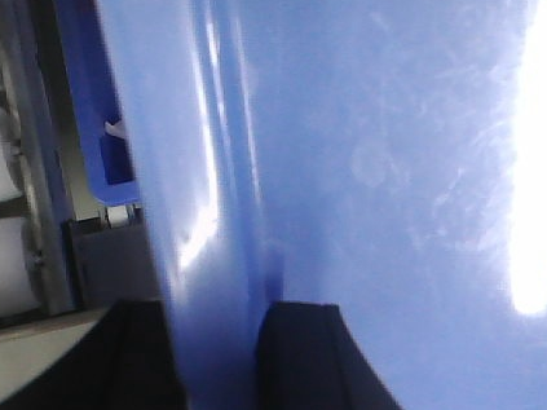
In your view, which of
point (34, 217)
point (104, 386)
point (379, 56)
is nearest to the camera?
point (104, 386)

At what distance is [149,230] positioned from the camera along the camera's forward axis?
0.096 m

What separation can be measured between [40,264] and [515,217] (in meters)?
0.151

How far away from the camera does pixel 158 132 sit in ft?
0.307

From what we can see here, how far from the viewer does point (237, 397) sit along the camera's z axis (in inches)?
3.95

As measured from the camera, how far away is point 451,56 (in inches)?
5.49

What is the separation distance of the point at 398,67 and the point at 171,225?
0.069 m

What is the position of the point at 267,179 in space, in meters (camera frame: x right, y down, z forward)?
(-0.001, -0.006, 0.142)

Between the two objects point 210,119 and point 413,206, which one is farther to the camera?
point 413,206

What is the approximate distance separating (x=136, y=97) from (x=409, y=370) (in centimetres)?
10.1

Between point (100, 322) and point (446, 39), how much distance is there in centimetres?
9.2

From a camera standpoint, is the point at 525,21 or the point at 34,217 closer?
the point at 525,21

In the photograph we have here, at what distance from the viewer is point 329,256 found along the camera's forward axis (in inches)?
5.83

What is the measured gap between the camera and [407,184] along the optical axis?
0.147 metres

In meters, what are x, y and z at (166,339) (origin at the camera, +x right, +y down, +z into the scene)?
(-0.016, 0.020, 0.095)

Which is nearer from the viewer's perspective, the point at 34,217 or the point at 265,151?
the point at 265,151

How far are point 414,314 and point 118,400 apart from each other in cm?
9.3

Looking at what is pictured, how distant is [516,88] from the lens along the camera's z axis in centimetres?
14.4

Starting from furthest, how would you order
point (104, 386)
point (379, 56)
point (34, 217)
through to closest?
point (34, 217), point (379, 56), point (104, 386)

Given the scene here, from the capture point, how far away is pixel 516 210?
0.150 metres

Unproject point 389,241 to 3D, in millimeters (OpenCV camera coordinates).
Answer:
(27, 8, 150)

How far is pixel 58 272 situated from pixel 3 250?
0.81 inches

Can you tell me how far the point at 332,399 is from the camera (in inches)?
3.30
